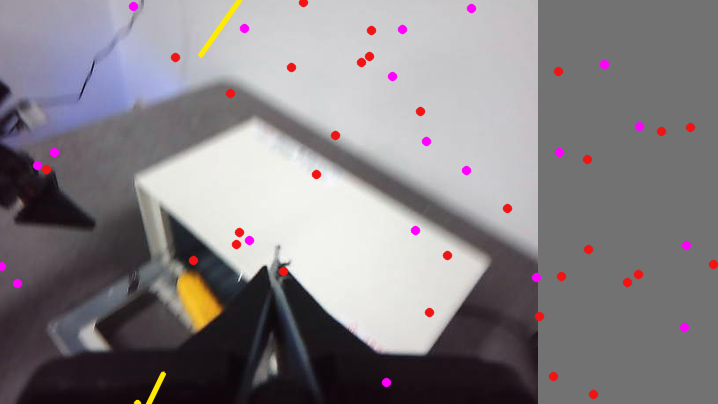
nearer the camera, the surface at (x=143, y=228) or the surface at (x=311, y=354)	the surface at (x=311, y=354)
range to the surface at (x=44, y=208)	475 mm
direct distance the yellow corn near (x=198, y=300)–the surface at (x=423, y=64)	523 mm
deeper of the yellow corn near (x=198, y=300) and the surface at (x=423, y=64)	the surface at (x=423, y=64)
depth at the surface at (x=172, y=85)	1220 mm
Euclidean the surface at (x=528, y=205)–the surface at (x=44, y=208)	726 mm
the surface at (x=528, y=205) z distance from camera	661 mm
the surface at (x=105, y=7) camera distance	1154 mm
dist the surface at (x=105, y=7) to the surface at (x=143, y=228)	815 mm
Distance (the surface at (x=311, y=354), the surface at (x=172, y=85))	1245 mm
